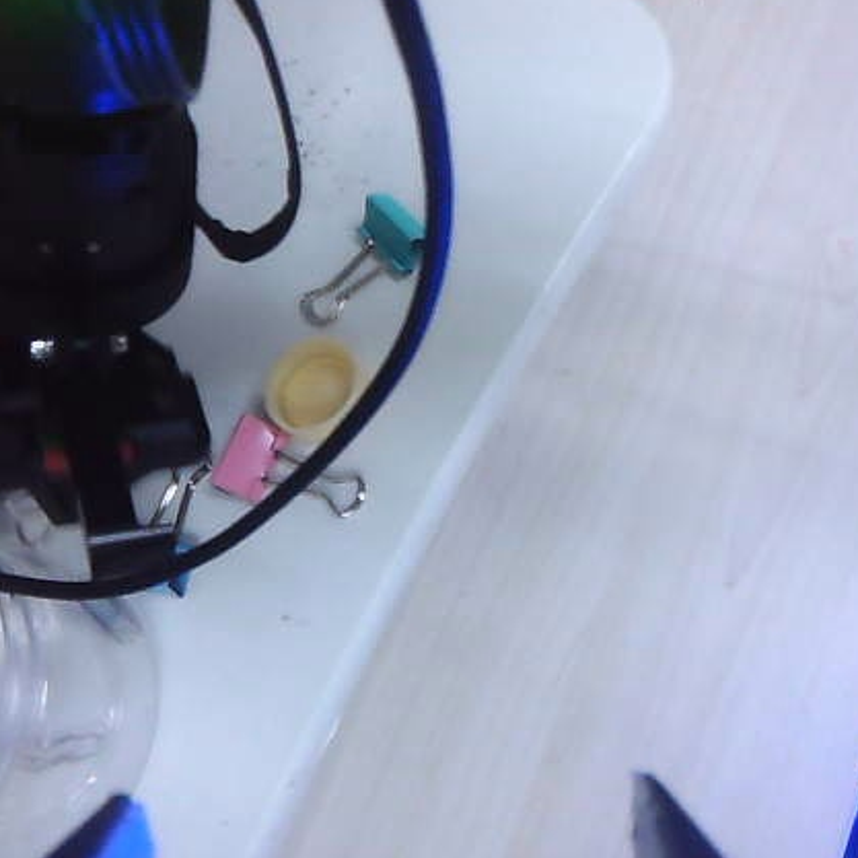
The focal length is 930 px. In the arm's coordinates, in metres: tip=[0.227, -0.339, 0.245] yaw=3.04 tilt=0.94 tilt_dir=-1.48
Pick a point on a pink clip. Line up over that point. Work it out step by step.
Pink clip: pixel (256, 445)
Spot straight below the gripper: (623, 841)
Gap right in the picture ≈ -0.107 m
Gap up in the picture ≈ 0.116 m
Picture right, in the arm's axes = (cos(yaw), sin(yaw)) = (cos(3.04), sin(3.04)) = (-0.995, 0.101)
Picture up, in the arm's axes = (-sin(yaw), cos(yaw)) = (-0.101, -0.995)
Move = gap right × picture right + gap up × picture up = -0.107 × (-0.995, 0.101) + 0.116 × (-0.101, -0.995) = (0.095, -0.126) m
Target = tip + move = (0.227, -0.339) + (0.095, -0.126) = (0.322, -0.465) m
Length of the move = √(0.095² + (-0.126)²) = 0.158 m
Lined up before the move (within 0.02 m)? 0.158 ≥ 0.02, so no
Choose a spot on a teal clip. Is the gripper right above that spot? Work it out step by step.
Teal clip: pixel (391, 233)
Spot straight below the gripper: (623, 841)
Gap right in the picture ≈ -0.064 m
Gap up in the picture ≈ 0.190 m
Picture right, in the arm's axes = (cos(yaw), sin(yaw)) = (cos(3.04), sin(3.04)) = (-0.995, 0.101)
Picture up, in the arm's axes = (-sin(yaw), cos(yaw)) = (-0.101, -0.995)
Move = gap right × picture right + gap up × picture up = -0.064 × (-0.995, 0.101) + 0.190 × (-0.101, -0.995) = (0.044, -0.196) m
Target = tip + move = (0.227, -0.339) + (0.044, -0.196) = (0.271, -0.535) m
Length of the move = √(0.044² + (-0.196)²) = 0.201 m
Lined up (within 0.02 m)? 0.201 ≥ 0.02, so no
